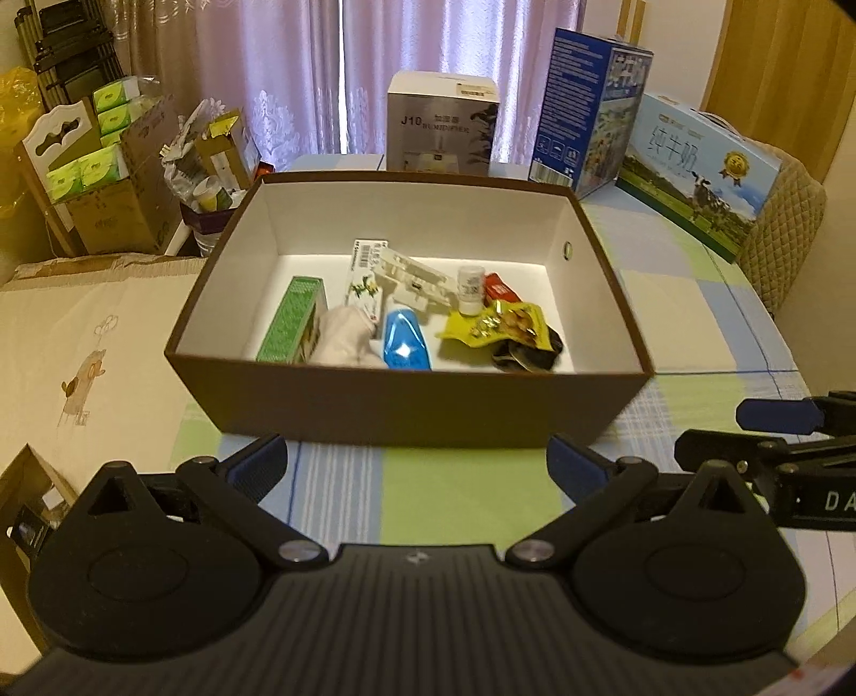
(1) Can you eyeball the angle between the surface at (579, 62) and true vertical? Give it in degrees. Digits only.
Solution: 1
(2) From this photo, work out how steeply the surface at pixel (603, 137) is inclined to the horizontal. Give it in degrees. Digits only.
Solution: 90
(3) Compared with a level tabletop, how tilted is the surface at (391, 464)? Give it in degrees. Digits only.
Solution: 0
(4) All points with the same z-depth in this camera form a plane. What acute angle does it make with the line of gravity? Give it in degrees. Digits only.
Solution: 52
